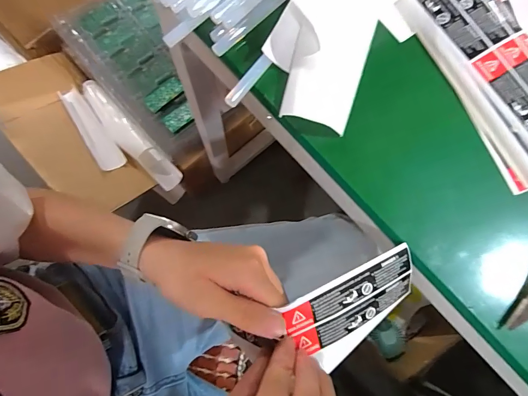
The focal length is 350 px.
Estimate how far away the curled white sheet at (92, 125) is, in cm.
85.8
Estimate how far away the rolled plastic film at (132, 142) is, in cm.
84.8
